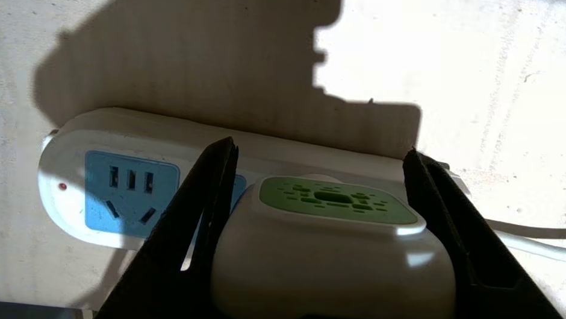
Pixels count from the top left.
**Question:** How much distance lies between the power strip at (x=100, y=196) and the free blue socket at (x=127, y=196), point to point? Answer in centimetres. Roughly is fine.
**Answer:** 1

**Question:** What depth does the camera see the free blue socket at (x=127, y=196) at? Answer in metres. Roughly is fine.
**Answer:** 0.15

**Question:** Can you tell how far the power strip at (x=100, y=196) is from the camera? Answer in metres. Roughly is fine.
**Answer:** 0.15

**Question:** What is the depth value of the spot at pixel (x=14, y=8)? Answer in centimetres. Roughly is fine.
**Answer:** 15

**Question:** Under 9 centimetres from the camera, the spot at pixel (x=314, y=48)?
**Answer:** nope

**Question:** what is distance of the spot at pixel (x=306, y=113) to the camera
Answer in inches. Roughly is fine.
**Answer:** 6

